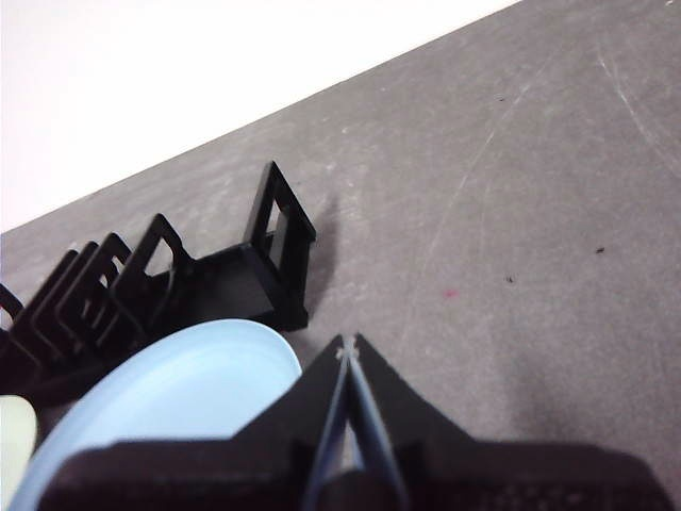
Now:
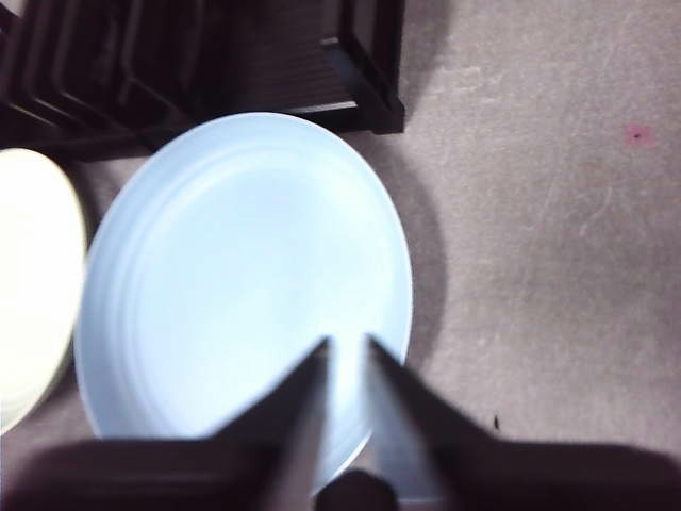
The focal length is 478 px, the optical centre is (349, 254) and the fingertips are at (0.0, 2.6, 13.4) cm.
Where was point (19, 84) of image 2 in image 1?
[28, 319]
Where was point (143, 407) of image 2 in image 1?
out of view
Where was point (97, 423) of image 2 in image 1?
out of view
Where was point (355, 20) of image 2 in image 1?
[270, 251]
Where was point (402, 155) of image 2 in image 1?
[306, 338]
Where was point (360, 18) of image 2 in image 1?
[273, 250]
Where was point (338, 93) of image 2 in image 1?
[261, 305]
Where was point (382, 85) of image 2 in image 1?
[288, 289]
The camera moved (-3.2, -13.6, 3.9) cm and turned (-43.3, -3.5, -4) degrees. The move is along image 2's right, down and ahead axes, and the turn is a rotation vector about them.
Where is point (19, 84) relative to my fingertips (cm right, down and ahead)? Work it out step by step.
Same point in image 1: (28, 319)
Lens distortion: small
With the camera's turn undone = (28, 319) rotated by (43.3, 3.5, 4) degrees = (11, -111)
Parallax in y = -111 - 84 = -195 px
Pixels from centre = -111 - 254 = -365 px
Depth = (focal length * move down - pixels from centre * move ahead) / parallax = (478 * (-13.6) - (-365) * 3.9) / (-195) = (-6500.8 - (-1423.5)) / (-195) = -5077.3 / (-195) = 26.0 cm
Right of the camera = (x - centre x) * depth / focal length = (19 - 349) * 26.0 / 478 = -17.9 cm
Down from the camera = (y - centre y) * depth / focal length = (84 - 254) * 26.0 / 478 = -9.2 cm
From the fingertips = (right, down, depth) - fingertips = (-17.9, -9.2, 26.0) - (0.0, 2.6, 13.4) = (-17.9, -11.8, 12.6) cm
Would closing now pinch that exact spot? no
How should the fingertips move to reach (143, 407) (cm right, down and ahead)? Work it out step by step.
Same point in image 1: out of view, so can't triangulate
Depth by eye ≈ 26.7 cm
Right of the camera = (x - centre x) * depth / focal length = (143 - 349) * 26.7 / 478 = -11.5 cm
Down from the camera = (y - centre y) * depth / focal length = (407 - 254) * 26.7 / 478 = 8.5 cm
From the fingertips = (right, down, depth) - fingertips = (-11.5, 8.5, 26.7) - (0.0, 2.6, 13.4) = (-11.5, 5.9, 13.3) cm
Would closing now pinch that exact spot? no
